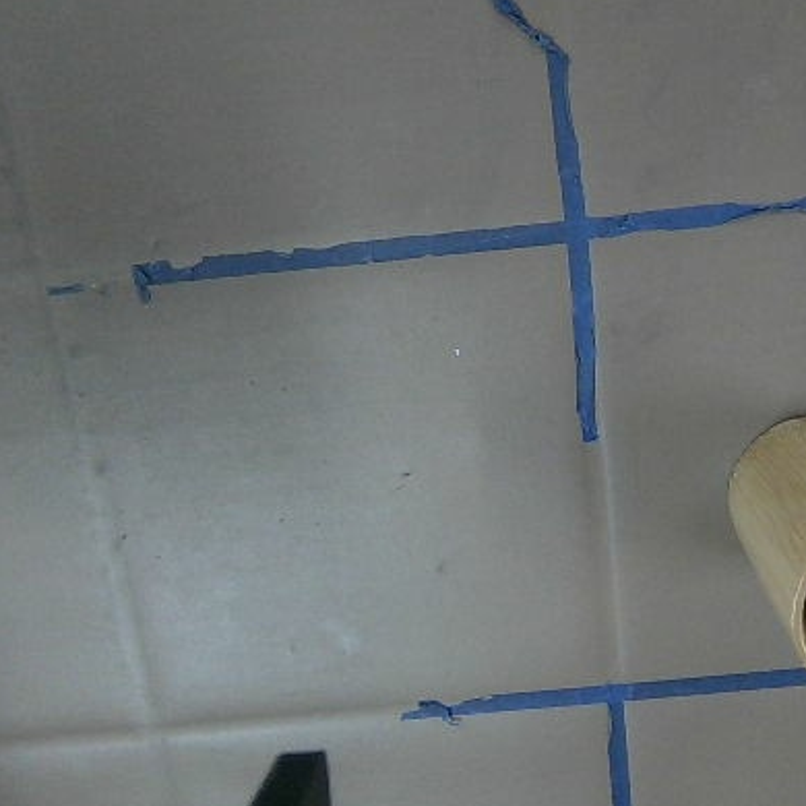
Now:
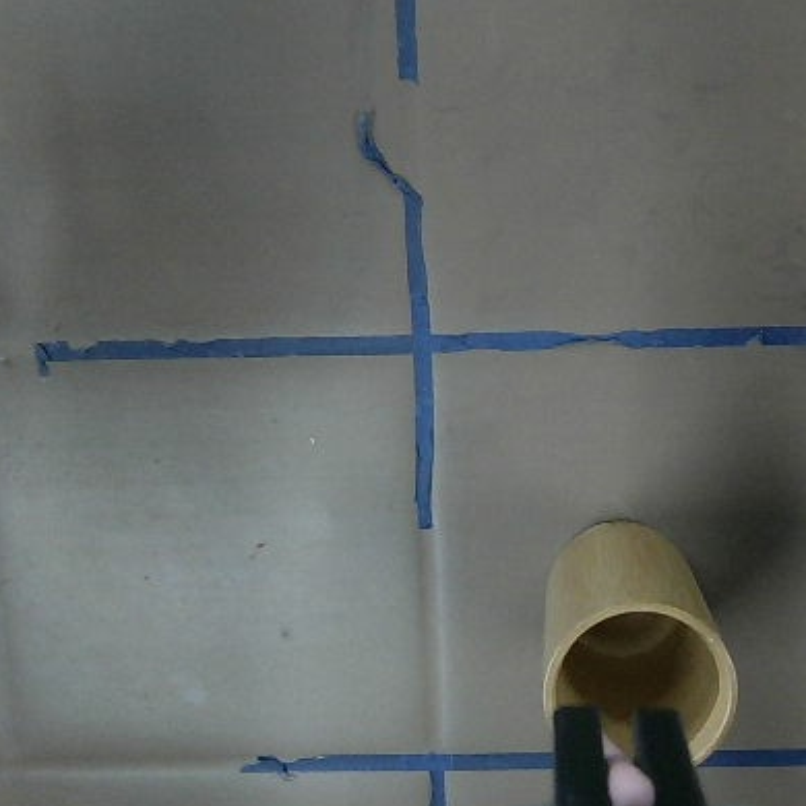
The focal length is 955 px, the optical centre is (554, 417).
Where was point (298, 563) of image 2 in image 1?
[450, 490]
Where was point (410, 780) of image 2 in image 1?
[586, 714]
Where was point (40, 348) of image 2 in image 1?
[138, 270]
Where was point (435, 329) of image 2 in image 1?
[590, 212]
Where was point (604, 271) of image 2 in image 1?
[784, 127]
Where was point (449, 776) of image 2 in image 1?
[629, 706]
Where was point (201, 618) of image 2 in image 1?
[347, 559]
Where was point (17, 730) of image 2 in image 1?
[155, 694]
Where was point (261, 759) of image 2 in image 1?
[423, 704]
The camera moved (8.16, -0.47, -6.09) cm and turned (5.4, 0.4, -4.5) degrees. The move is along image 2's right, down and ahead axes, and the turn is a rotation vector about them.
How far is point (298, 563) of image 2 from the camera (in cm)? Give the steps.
In image 1: (450, 490)
Lens distortion: small
Without the rotation = (450, 490) rotated by (-5.4, -0.4, 4.5) degrees = (433, 573)
Shift in x = 433 - 298 = 135 px
Pixels from centre = 433 - 554 = -121 px
Depth = (focal length * move right - pixels from centre * move ahead) / shift = (955 * 8.16 - (-121) * (-6.09)) / 135 = (7792.8 - 736.89) / 135 = 7055.91 / 135 = 52.3 cm
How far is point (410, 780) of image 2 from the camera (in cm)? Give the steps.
In image 1: (586, 714)
Lens distortion: small
Without the rotation = (586, 714) rotated by (-5.4, -0.4, 4.5) degrees = (552, 817)
Shift in x = 552 - 410 = 142 px
Pixels from centre = 552 - 554 = -2 px
Depth = (focal length * move right - pixels from centre * move ahead) / shift = (955 * 8.16 - (-2) * (-6.09)) / 142 = (7792.8 - 12.18) / 142 = 7780.62 / 142 = 54.8 cm
